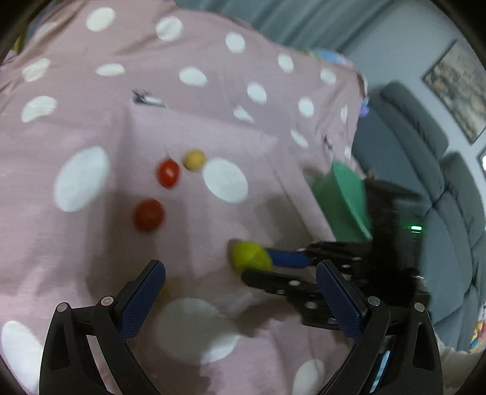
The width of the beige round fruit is 0.03 m.
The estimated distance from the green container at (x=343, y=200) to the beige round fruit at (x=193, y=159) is 0.22 m.
